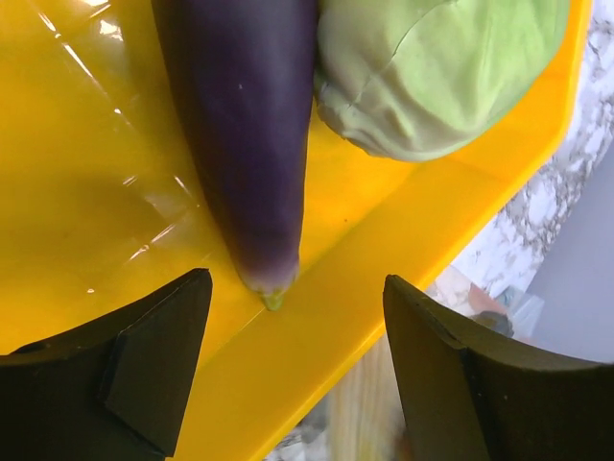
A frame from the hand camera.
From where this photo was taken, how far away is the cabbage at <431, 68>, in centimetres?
11.0
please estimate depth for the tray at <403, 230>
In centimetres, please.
22.8
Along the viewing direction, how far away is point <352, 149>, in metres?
0.214
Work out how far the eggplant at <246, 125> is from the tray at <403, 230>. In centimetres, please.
13.7
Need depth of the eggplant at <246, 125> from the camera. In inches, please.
4.7
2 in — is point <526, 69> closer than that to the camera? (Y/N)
N
